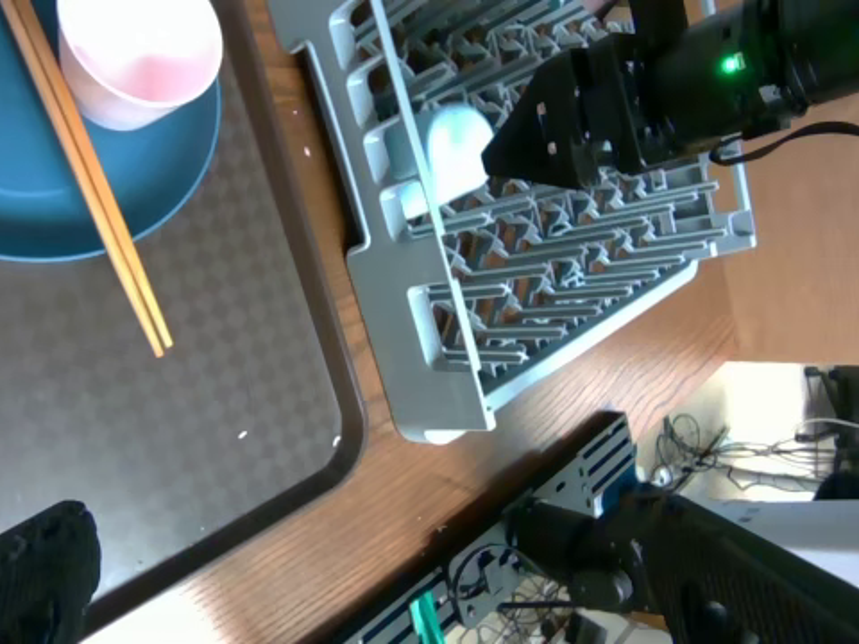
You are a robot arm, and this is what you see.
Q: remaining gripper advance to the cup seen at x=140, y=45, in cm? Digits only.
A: 25.4
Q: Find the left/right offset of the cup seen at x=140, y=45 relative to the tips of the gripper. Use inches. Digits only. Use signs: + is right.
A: -4.5
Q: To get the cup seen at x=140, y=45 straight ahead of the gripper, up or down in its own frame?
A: up
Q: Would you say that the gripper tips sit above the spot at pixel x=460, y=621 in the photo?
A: yes
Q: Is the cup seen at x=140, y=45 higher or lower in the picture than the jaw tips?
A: higher
